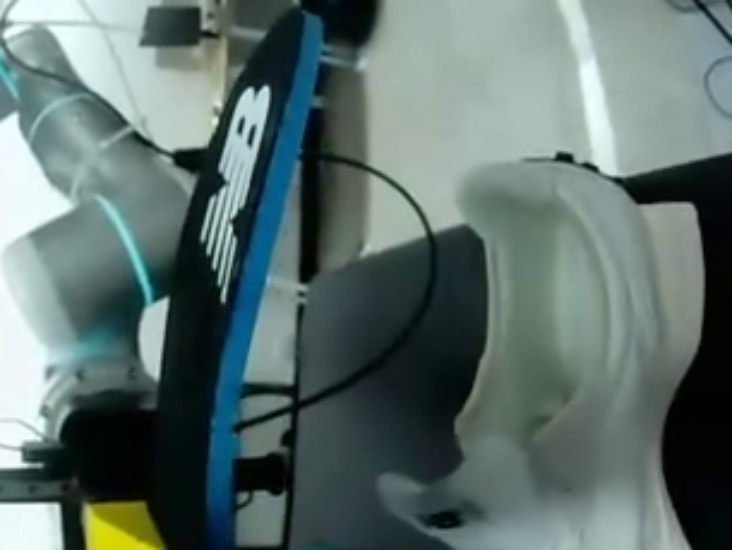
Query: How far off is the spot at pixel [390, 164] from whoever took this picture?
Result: Approximately 95.3 inches.
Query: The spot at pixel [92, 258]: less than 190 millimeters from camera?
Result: no
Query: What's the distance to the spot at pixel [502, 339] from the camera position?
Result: 9.7 inches.
